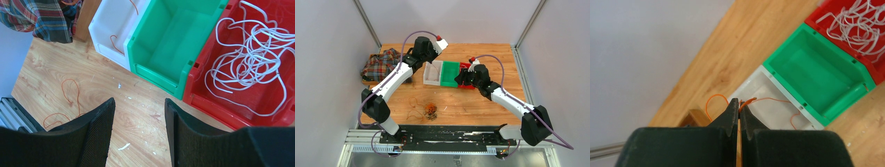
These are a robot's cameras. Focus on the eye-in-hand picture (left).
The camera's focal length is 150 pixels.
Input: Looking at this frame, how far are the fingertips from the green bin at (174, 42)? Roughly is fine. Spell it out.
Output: Twenty centimetres
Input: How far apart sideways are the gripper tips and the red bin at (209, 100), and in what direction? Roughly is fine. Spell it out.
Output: Right ten centimetres
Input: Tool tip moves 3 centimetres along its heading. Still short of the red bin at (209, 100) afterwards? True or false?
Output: True
